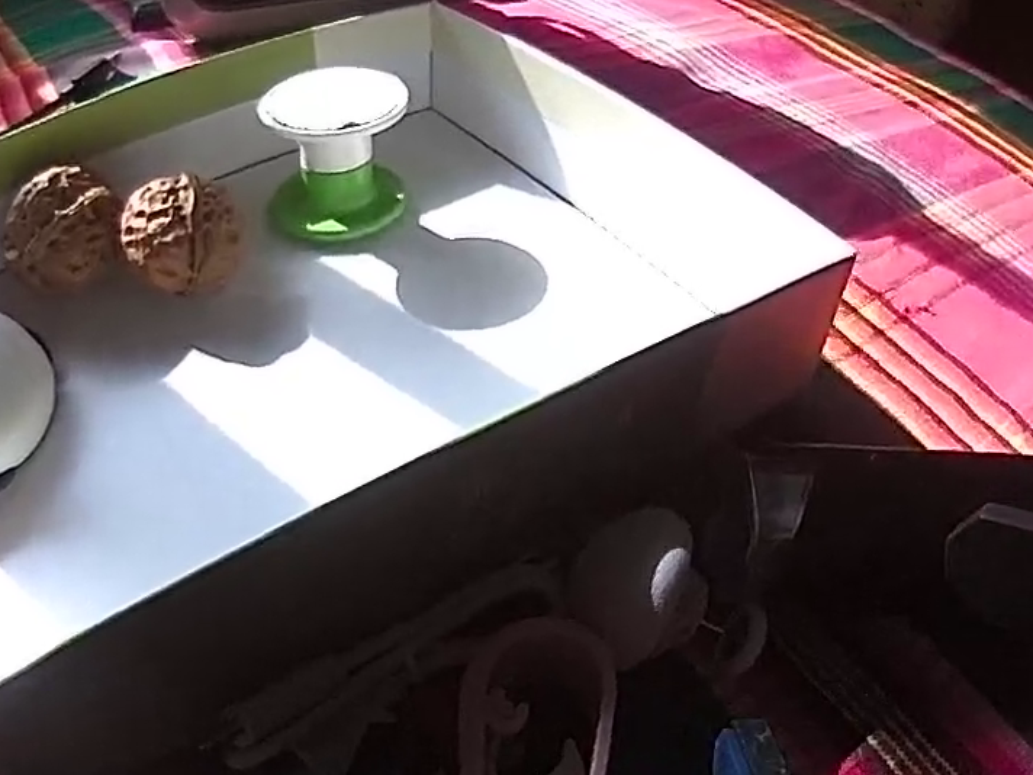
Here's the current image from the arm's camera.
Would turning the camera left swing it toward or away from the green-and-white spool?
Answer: Toward
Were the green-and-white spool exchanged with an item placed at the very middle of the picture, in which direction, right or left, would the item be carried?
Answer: Left
